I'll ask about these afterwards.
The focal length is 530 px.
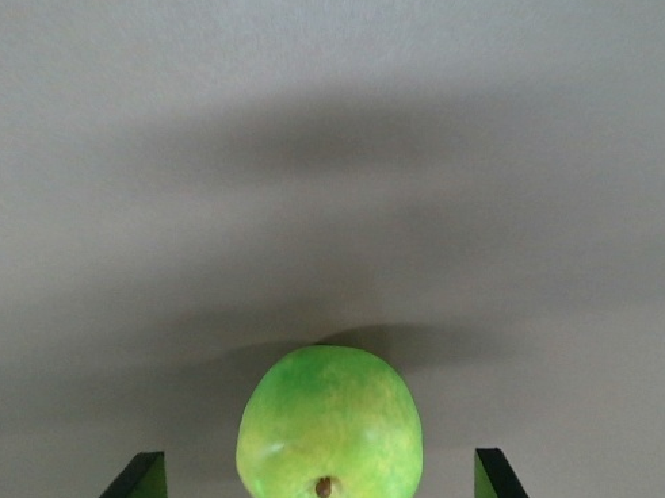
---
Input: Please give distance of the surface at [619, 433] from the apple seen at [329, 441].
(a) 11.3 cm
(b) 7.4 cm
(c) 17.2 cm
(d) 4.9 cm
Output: c
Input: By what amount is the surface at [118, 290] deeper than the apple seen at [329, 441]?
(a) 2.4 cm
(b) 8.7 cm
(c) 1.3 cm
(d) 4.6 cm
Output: d
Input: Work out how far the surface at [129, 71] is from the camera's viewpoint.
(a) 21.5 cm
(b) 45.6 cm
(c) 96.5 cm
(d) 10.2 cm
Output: a
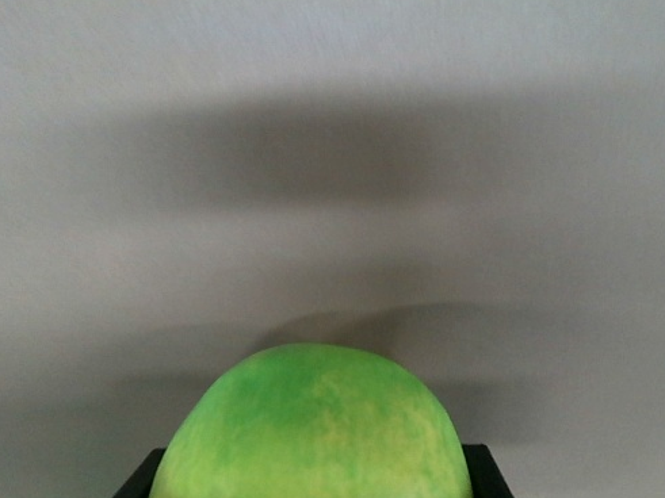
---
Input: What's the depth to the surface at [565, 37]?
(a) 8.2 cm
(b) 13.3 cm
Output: b
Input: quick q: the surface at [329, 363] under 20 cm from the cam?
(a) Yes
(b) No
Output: a
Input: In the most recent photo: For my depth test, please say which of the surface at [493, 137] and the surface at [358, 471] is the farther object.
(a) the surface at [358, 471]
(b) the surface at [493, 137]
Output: b
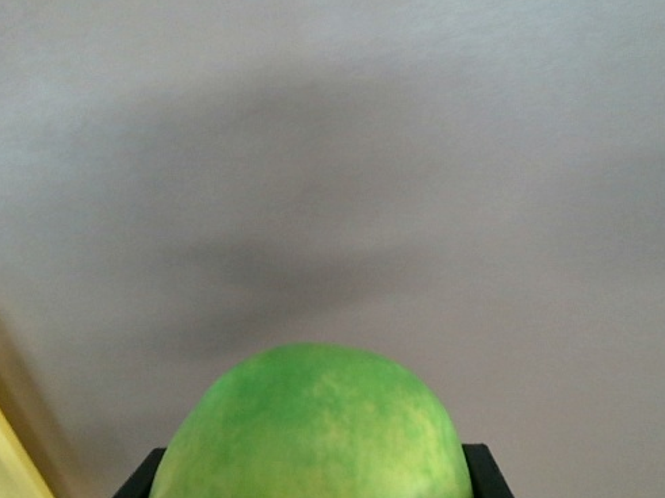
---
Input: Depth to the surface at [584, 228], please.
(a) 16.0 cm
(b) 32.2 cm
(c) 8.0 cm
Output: b
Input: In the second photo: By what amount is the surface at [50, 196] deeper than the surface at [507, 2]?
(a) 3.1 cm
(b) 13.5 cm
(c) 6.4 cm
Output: a
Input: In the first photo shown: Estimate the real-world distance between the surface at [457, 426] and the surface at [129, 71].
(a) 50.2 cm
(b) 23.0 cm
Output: b
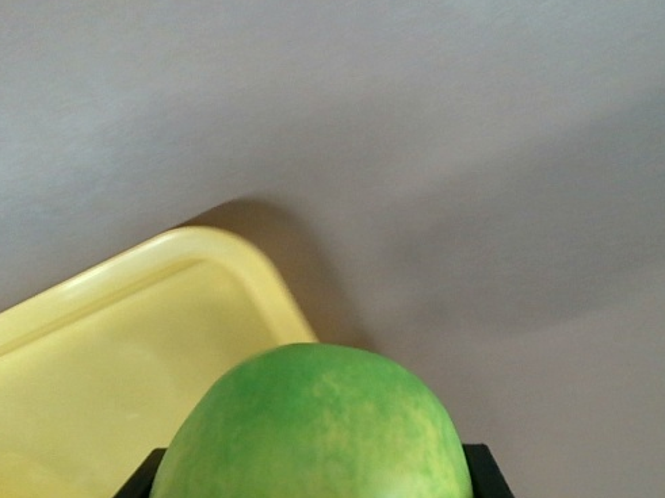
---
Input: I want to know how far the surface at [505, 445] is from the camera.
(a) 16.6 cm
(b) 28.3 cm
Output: b
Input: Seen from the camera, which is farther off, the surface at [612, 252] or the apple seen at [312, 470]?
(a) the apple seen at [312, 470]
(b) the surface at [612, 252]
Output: b
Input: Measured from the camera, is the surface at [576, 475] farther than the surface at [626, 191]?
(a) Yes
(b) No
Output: a
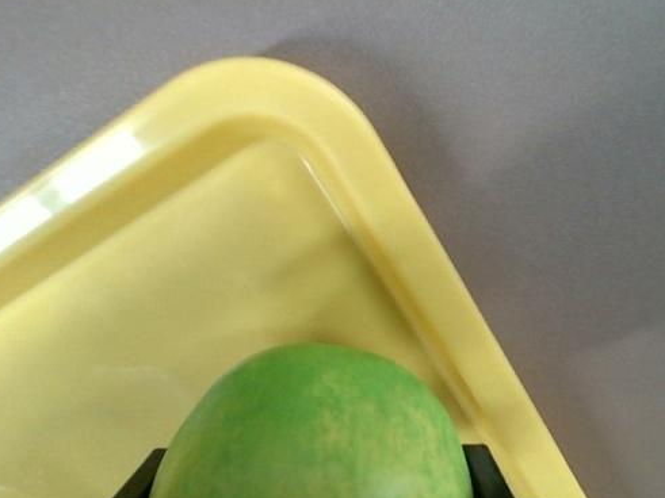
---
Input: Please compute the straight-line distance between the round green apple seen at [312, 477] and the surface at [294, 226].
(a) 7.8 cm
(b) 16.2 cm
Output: a
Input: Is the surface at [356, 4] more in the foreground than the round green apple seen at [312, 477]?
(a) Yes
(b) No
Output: b
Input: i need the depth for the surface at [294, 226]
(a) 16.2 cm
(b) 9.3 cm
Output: a
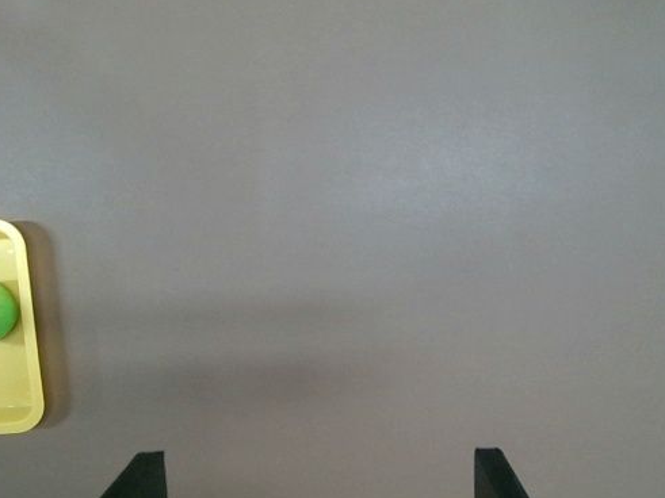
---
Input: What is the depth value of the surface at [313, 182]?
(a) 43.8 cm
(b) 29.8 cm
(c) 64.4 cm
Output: c
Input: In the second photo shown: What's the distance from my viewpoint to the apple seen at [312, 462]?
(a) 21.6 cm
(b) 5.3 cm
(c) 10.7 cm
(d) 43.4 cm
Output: c
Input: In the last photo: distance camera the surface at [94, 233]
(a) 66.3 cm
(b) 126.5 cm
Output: a
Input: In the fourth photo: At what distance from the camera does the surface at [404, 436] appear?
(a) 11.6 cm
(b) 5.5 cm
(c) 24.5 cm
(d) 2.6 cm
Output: a
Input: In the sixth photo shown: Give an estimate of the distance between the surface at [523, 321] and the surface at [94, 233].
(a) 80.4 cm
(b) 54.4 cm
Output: b
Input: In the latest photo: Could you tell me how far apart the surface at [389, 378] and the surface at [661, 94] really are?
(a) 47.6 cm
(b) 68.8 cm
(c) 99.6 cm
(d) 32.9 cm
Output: a
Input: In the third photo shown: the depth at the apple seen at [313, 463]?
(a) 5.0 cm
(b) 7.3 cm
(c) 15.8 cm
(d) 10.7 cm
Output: d
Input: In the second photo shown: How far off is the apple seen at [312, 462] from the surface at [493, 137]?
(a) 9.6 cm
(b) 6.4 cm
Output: a
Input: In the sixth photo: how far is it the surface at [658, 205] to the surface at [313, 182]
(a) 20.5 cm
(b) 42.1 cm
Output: b
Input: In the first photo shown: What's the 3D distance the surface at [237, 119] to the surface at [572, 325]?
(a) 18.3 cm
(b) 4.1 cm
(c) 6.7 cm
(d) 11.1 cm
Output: a
